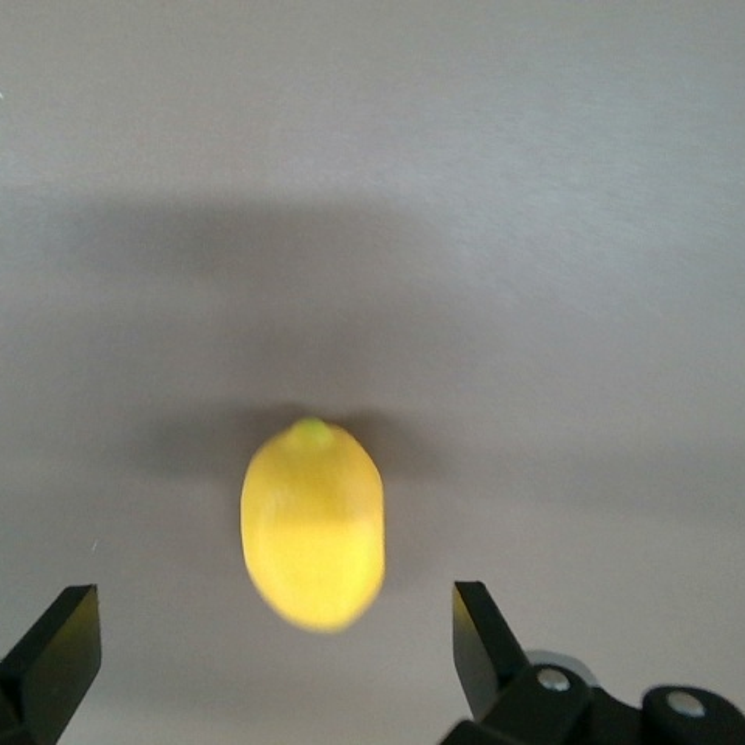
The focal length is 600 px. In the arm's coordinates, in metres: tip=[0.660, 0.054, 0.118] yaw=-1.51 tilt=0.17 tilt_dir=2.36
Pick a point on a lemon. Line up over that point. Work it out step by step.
Lemon: at (314, 495)
Where the gripper would land: (307, 495)
Error right in the picture ≈ 0.003 m
Error up in the picture ≈ 0.000 m
Picture right, in the arm's axes = (cos(yaw), sin(yaw)) = (cos(-1.51), sin(-1.51)) = (0.061, -0.998)
Picture up, in the arm's axes = (-sin(yaw), cos(yaw)) = (0.998, 0.061)
Move = error right × picture right + error up × picture up = 0.003 × (0.061, -0.998) + 0.000 × (0.998, 0.061) = (0.000, -0.003) m
New position = tip + move = (0.660, 0.054) + (0.000, -0.003) = (0.660, 0.051) m
Length of the move = √(0.000² + (-0.003)²) = 0.003 m
Lined up already (within 0.02 m)? 0.003 < 0.02, so yes
